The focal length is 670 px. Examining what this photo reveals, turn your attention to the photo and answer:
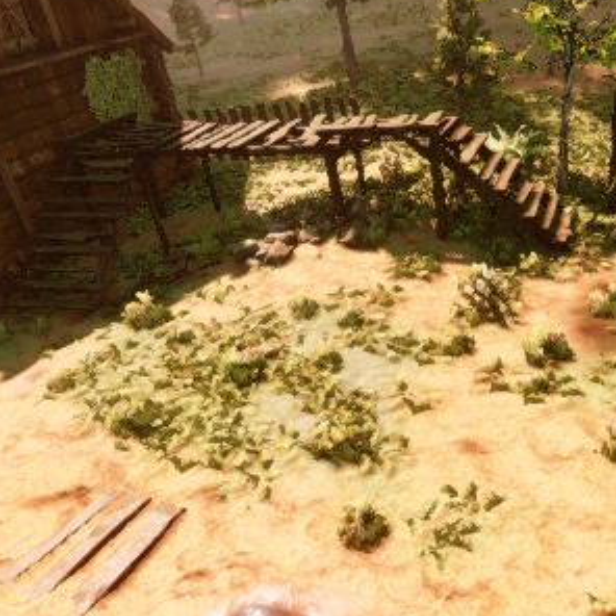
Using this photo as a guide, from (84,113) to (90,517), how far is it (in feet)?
36.6

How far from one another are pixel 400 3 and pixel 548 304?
29.2 metres

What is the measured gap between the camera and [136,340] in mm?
11184

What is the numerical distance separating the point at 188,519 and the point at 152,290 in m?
6.34

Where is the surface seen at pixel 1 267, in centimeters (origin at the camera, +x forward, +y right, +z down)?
(1435, -561, -67)

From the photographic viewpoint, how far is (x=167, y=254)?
47.6ft

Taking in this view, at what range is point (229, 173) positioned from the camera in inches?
744

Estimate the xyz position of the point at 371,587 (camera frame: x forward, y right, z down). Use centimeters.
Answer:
(605, 60, 263)

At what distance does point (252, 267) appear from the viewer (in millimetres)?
12465

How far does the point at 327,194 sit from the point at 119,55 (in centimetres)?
642

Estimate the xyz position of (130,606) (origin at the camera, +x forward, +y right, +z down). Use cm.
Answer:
(657, -162, 285)

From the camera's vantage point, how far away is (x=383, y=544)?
6.48 meters

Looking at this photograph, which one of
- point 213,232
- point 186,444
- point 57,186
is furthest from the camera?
point 57,186

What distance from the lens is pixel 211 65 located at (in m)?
34.8

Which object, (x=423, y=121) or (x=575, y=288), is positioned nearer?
(x=575, y=288)

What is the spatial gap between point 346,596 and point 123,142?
35.7ft

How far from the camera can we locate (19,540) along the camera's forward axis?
7.77 metres

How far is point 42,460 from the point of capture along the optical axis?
28.7ft

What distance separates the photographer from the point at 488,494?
22.1 ft

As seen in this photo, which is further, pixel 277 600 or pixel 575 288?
pixel 575 288

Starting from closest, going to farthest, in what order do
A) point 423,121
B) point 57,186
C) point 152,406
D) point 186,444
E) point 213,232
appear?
1. point 186,444
2. point 152,406
3. point 423,121
4. point 213,232
5. point 57,186

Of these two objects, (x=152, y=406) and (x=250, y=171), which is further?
(x=250, y=171)

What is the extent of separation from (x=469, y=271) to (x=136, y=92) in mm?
10605
